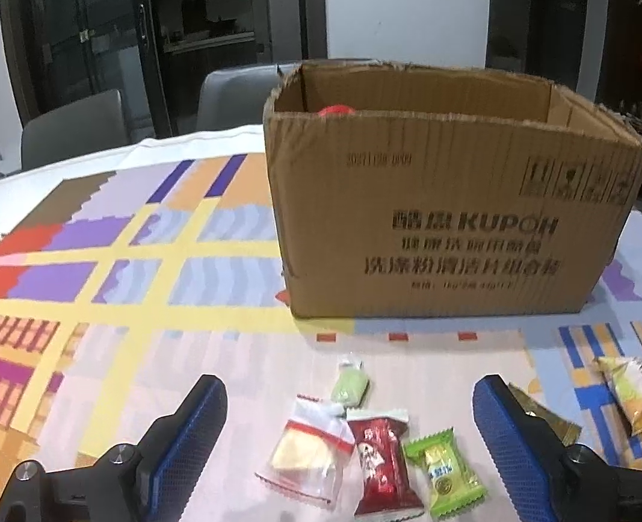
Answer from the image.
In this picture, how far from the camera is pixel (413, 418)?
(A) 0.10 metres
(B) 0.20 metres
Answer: (B)
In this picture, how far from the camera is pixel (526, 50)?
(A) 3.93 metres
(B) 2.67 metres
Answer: (B)
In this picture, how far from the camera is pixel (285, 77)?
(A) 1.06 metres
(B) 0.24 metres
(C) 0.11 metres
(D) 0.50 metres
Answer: (B)
